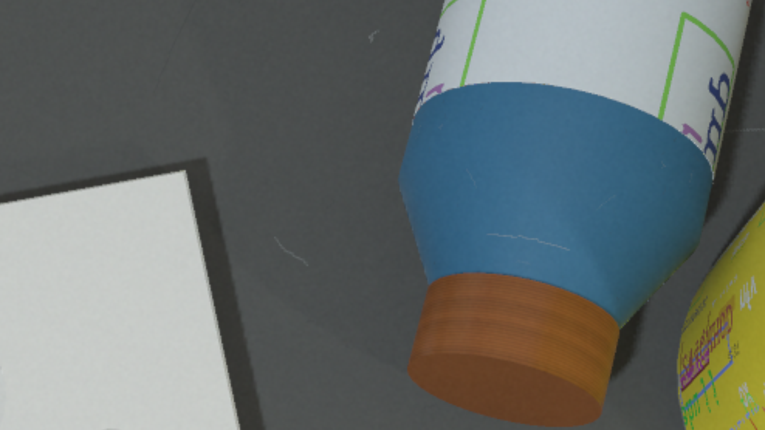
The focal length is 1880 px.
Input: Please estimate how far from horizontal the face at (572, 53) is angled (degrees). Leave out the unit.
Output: 11
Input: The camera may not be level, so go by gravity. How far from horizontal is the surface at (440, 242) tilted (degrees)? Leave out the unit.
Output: 68
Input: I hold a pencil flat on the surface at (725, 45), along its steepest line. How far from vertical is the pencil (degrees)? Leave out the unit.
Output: 35
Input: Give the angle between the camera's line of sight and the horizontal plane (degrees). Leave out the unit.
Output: 68
